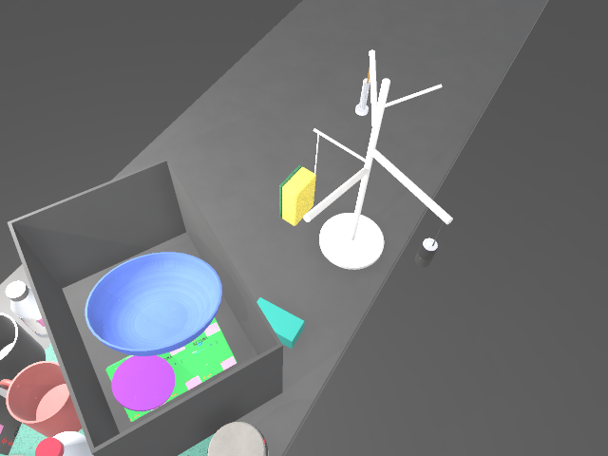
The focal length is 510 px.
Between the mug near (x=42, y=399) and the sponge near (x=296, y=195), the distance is 53.8 centimeters.
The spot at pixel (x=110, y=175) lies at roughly 196.2 centimeters from the camera.
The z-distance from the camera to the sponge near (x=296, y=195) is 88.0 centimeters.
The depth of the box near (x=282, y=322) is 90.0 centimeters.
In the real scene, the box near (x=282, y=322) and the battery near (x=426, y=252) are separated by 27.9 centimeters, point to point.
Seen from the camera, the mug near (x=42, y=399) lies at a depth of 84.3 centimeters.
